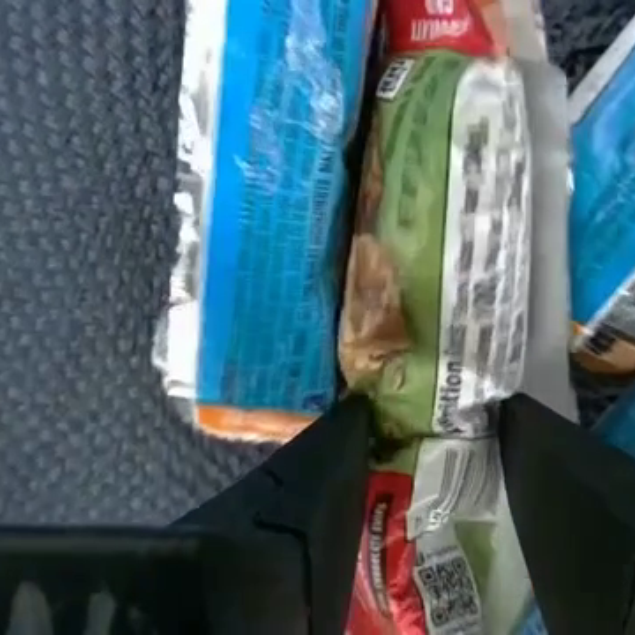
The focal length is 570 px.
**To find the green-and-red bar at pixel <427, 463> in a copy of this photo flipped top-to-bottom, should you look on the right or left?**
right

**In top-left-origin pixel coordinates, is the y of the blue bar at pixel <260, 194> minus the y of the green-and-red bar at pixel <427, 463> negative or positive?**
negative

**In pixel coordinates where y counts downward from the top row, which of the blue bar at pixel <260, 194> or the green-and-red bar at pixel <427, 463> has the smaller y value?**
the blue bar

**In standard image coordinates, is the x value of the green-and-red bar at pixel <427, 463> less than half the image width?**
no

